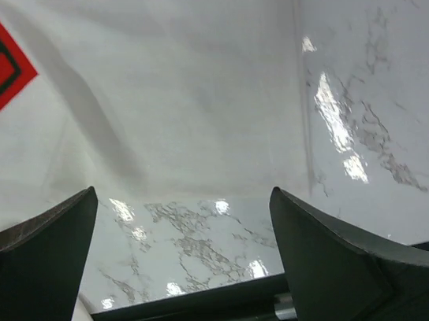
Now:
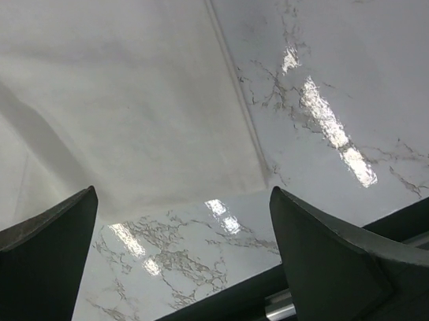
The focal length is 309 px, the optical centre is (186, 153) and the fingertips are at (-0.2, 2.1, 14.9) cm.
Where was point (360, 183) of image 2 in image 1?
[405, 207]
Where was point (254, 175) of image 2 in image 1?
[299, 181]
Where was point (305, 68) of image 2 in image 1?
[379, 84]
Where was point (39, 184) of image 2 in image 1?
[74, 151]
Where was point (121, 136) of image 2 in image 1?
[167, 118]
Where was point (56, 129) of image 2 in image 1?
[101, 99]
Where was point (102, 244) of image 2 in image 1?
[124, 220]
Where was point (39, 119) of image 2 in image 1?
[85, 86]
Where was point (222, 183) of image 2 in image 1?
[263, 183]
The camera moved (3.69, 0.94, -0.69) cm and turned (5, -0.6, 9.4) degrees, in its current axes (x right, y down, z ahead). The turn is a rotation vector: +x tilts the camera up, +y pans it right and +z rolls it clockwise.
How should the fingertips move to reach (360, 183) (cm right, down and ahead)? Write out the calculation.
In image 1: (405, 207)
Lens distortion: small
Without the rotation = (405, 207) rotated by (-5, 0.6, -9.4) degrees = (421, 198)
Parallax in x = 421 - 360 = 61 px
Pixels from centre = 421 - 186 = 235 px
Depth = (focal length × move right - pixels from centre × move ahead) / parallax = (309 × 3.69 - 235 × (-0.69)) / 61 = (1140.21 - (-162.15)) / 61 = 1302.36 / 61 = 21.4 cm
Right of the camera ≈ 12.3 cm
Down from the camera ≈ 2.1 cm
Offset = (right, down, depth) - fingertips = (12.3, 2.1, 21.4) - (-0.2, 2.1, 14.9) = (12.5, 0.0, 6.5) cm
Between the fingers? no
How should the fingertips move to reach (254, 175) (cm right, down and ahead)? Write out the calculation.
In image 1: (299, 181)
Lens distortion: small
Without the rotation = (299, 181) rotated by (-5, 0.6, -9.4) degrees = (309, 189)
Parallax in x = 309 - 254 = 55 px
Pixels from centre = 309 - 186 = 123 px
Depth = (focal length × move right - pixels from centre × move ahead) / parallax = (309 × 3.69 - 123 × (-0.69)) / 55 = (1140.21 - (-84.87)) / 55 = 1225.08 / 55 = 22.3 cm
Right of the camera = (x - centre x) × depth / focal length = (254 - 186) × 22.3 / 309 = 4.9 cm
Down from the camera = (y - centre y) × depth / focal length = (175 - 153) × 22.3 / 309 = 1.6 cm
Offset = (right, down, depth) - fingertips = (4.9, 1.6, 22.3) - (-0.2, 2.1, 14.9) = (5.1, -0.5, 7.4) cm
Between the fingers? no
